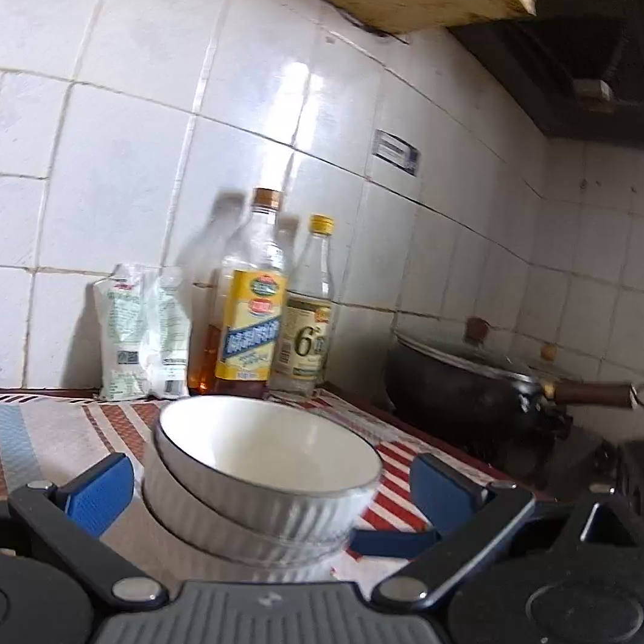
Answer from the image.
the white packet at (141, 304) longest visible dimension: 14.9cm
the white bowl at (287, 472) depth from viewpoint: 25.3cm
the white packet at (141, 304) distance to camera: 49.3cm
